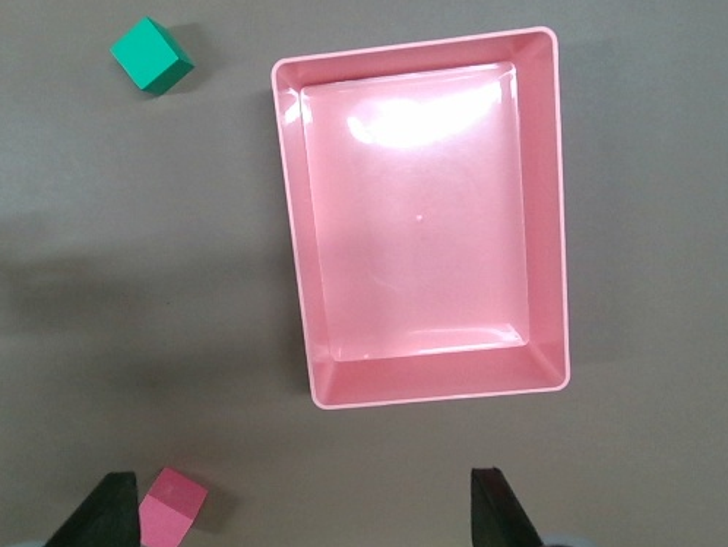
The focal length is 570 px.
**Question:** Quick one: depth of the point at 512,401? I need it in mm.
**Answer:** 641 millimetres

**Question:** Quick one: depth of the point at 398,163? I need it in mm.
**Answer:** 590 millimetres

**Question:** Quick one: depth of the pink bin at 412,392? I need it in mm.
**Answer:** 549 millimetres

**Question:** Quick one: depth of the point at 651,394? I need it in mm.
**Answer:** 635 millimetres

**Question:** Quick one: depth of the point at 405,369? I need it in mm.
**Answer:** 600 millimetres

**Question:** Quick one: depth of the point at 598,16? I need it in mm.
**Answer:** 556 millimetres

